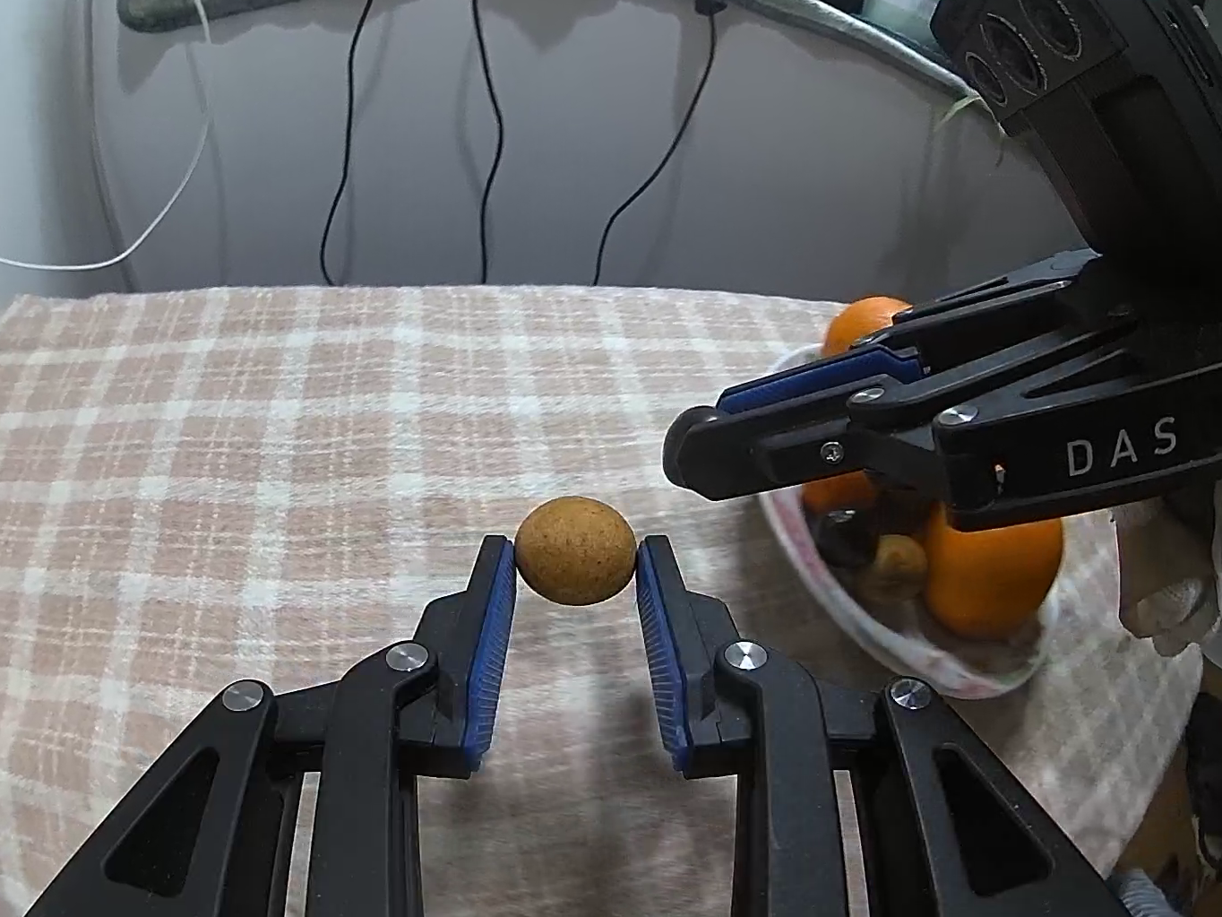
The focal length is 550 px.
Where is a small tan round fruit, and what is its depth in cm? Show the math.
Location: (574, 544)
Edge pixels: (514, 551), (635, 551)
Apparent span = 635 - 514 = 121 px
Actual span ≈ 2.6 cm
Distance from the camera = focal length * actual span / apparent span = 550 * 2.6 / 121 = 11.8 cm
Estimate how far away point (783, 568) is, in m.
0.195
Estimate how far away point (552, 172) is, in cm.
41.6
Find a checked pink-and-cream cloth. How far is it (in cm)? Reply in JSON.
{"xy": [161, 500], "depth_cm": 15.2}
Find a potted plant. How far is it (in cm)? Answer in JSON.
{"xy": [888, 10], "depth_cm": 40.9}
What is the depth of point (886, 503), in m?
0.191
